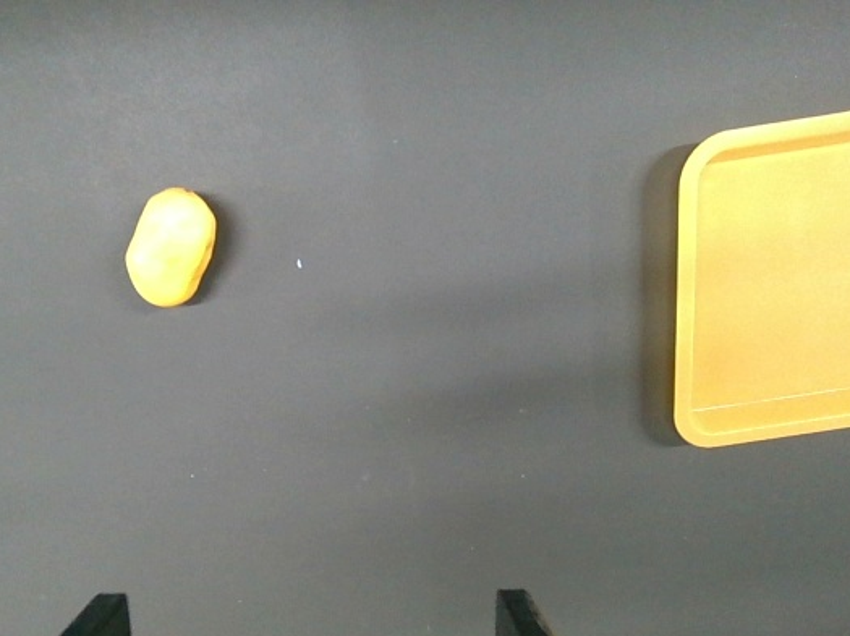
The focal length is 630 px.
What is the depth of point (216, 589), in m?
0.621
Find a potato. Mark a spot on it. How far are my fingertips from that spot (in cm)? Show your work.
Where the fingertips would meet: at (315, 632), depth ≈ 16.4 cm
Potato: at (175, 233), depth ≈ 46.0 cm
Forward = object depth − fingertip depth = 46.0 − 16.4 = 29.6 cm
Right of the fingertips ≈ -12.1 cm
Down from the fingertips ≈ -18.1 cm
Straight-line distance = √(forward² + right² + down²) = √(29.6² + (-12.1)² + (-18.1)²) = 36.7 cm
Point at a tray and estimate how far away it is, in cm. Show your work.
Position in the image: (773, 198)
Edge pixels: (771, 125), (771, 437)
Apparent size = 437 − 125 = 312 px
True size ≈ 26.3 cm
Depth = focal length × true size ÷ apparent size = 630 × 26.3 ÷ 312 = 53.1 cm
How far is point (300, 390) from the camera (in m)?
0.555
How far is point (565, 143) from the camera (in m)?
0.493
